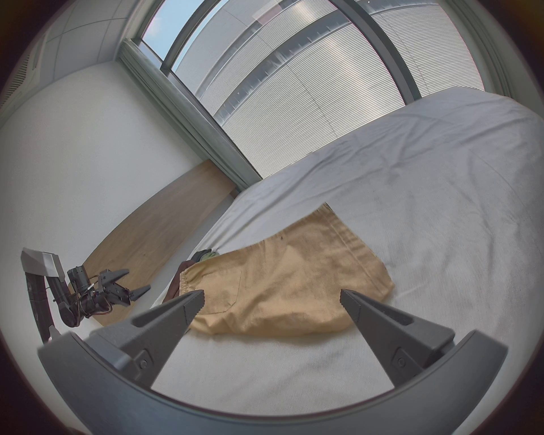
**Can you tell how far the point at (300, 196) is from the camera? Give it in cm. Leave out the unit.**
50.7

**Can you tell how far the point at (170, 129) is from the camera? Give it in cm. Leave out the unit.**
112.7

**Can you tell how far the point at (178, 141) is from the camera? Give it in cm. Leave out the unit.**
117.3

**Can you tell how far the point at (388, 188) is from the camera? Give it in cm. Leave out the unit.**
25.4

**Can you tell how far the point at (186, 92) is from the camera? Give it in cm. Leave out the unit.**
101.8

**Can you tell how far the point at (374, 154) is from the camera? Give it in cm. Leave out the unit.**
38.5

